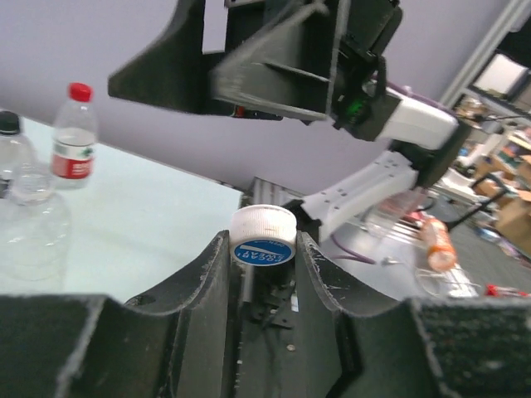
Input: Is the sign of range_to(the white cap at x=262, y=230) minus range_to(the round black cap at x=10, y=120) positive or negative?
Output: negative
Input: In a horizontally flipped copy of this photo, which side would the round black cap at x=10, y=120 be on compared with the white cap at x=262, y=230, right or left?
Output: right
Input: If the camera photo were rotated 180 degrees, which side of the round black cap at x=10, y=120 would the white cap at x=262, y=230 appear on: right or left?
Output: left
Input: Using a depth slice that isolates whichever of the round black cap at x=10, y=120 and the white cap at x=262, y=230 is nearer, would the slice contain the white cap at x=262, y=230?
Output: yes
